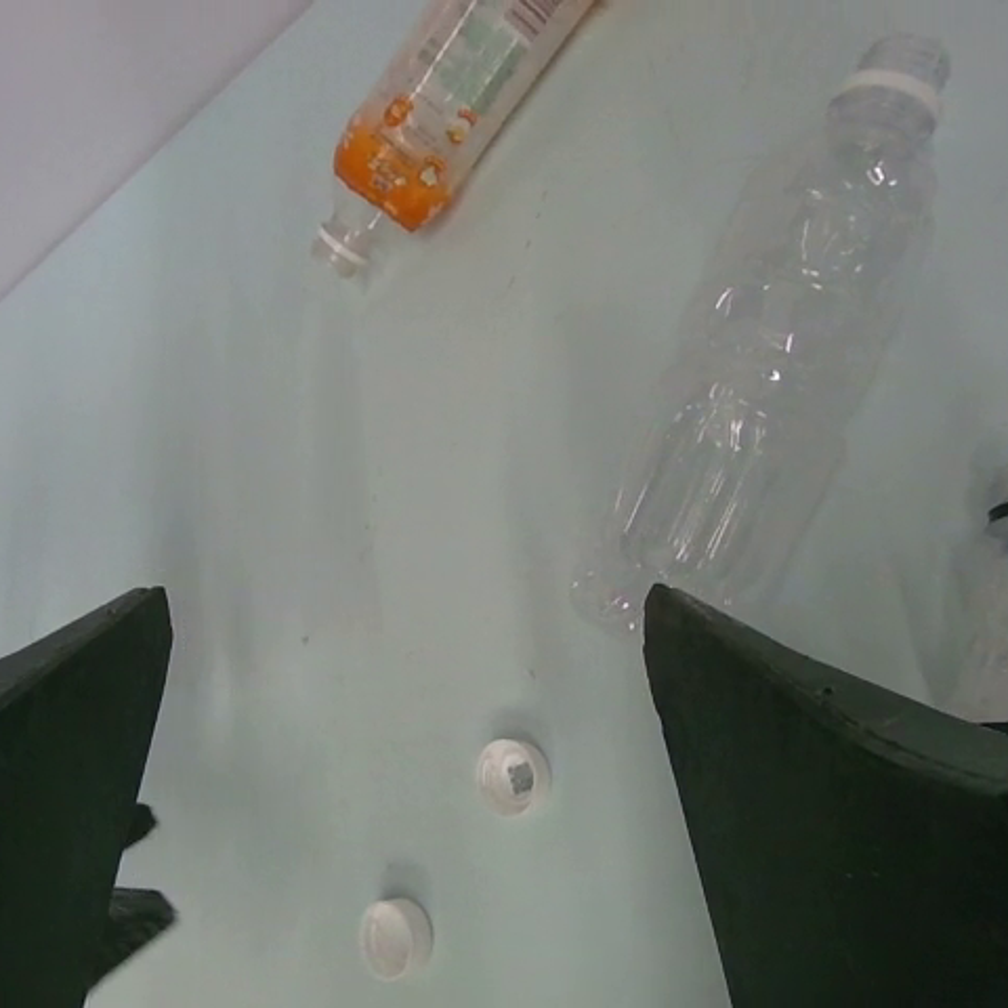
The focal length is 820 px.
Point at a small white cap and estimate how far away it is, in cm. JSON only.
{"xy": [393, 929], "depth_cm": 36.4}
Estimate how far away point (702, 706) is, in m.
0.118
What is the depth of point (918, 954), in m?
0.071
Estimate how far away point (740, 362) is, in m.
0.312
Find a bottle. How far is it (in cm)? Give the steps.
Position in the image: (477, 53)
Opposite edges: (382, 76), (484, 150)
Size in the image = √((484 - 382)² + (150 - 76)²) = 126 px
Real size ≈ 6.1 cm
Distance from the camera = focal length · real size / size in the image = 820 · 6.1 / 126 = 39.7 cm
